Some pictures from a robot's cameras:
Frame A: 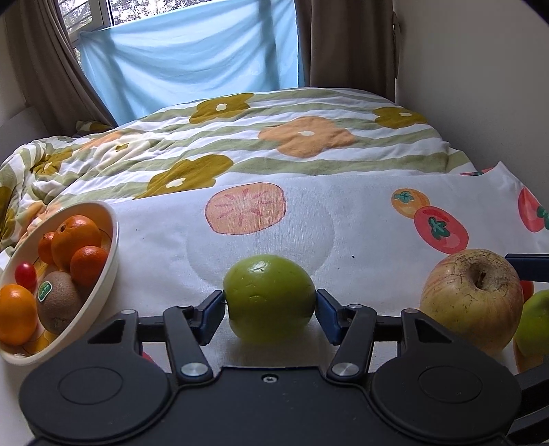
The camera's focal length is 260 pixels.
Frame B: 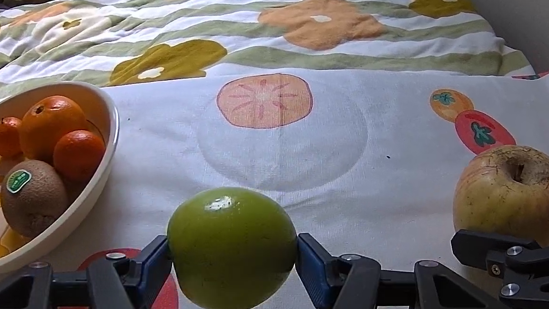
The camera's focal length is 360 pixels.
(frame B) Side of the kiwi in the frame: left.
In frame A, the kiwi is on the left.
